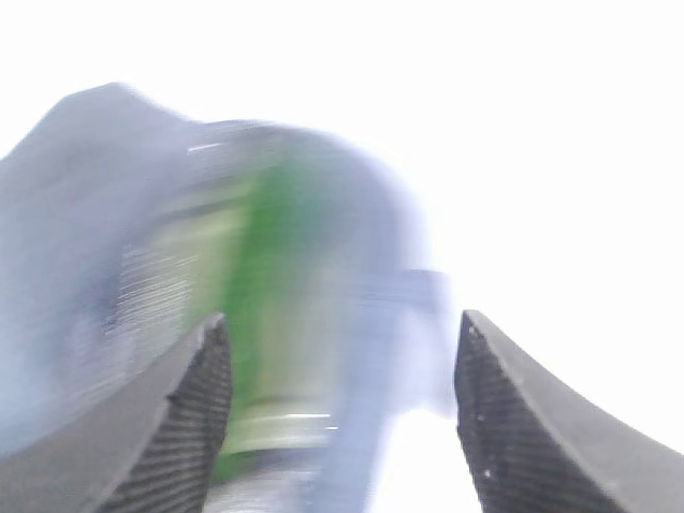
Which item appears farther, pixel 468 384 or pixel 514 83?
pixel 514 83

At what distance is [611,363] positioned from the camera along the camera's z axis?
24.6cm

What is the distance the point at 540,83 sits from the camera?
0.842ft

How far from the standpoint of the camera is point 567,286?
254 mm

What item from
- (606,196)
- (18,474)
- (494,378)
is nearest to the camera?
(18,474)

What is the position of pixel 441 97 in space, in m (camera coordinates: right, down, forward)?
(0.055, -0.088, 0.289)

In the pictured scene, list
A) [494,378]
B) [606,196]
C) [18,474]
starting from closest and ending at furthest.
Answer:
[18,474]
[494,378]
[606,196]

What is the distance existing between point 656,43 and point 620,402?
16.1cm

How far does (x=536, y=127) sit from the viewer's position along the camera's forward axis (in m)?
0.26

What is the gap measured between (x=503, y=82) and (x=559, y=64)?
1.10 inches

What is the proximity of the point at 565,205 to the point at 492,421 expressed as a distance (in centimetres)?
18.5

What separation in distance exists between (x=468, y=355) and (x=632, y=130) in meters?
0.18

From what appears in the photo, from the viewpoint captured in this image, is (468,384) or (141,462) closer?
(141,462)

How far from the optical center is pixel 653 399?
23.8 centimetres

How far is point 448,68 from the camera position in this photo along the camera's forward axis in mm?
285

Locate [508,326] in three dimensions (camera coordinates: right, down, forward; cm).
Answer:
(8.5, 3.6, 27.0)

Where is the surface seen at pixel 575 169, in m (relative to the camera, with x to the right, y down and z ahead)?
(0.110, -0.041, 0.249)

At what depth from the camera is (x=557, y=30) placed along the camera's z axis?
0.820ft

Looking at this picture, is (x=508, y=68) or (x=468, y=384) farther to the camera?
(x=508, y=68)

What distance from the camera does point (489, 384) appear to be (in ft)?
0.31

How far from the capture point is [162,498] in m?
0.08

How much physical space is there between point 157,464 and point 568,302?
0.22 m

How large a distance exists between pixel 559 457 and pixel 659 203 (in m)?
0.20
